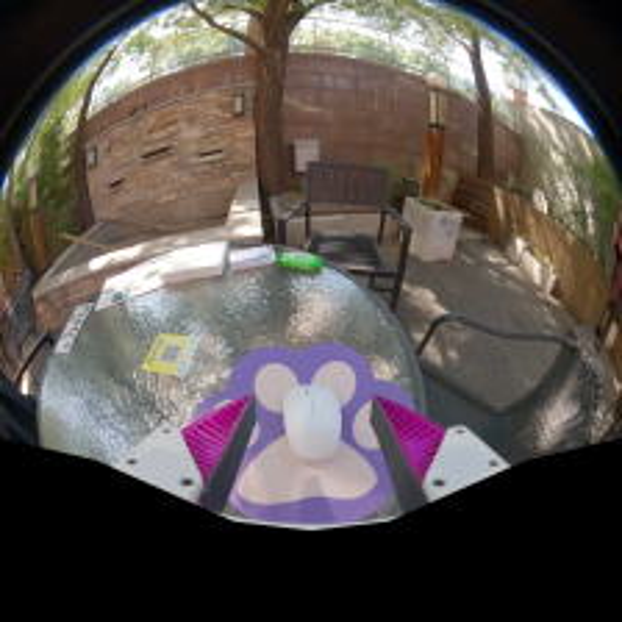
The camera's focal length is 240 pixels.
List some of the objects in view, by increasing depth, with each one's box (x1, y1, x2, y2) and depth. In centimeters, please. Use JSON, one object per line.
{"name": "purple paw mouse pad", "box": [192, 344, 417, 525], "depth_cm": 20.4}
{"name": "white computer mouse", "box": [283, 386, 342, 461], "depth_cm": 21.5}
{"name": "yellow card", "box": [142, 333, 197, 378], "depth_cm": 33.8}
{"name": "white box", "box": [161, 242, 228, 283], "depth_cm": 51.2}
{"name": "green bottle", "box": [278, 253, 322, 272], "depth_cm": 51.9}
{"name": "black metal chair", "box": [278, 161, 411, 311], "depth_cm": 124.4}
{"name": "white planter box", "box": [403, 197, 464, 261], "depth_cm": 194.5}
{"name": "white box", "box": [294, 139, 319, 172], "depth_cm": 264.3}

